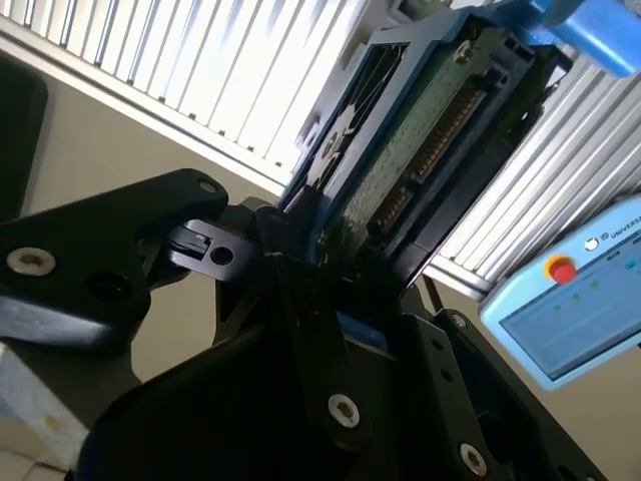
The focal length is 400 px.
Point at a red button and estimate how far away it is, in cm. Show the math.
Pixel: (562, 271)
Edge pixels: (553, 262), (571, 280)
Size in pixels = √((571 − 553)² + (280 − 262)²) = 25 px
Real size ≈ 3.1 cm
Depth = focal length × real size / size in pixels = 400 × 3.1 / 25 = 49.6 cm
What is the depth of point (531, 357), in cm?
58.3
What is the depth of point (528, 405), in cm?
9.4
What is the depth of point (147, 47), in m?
0.460
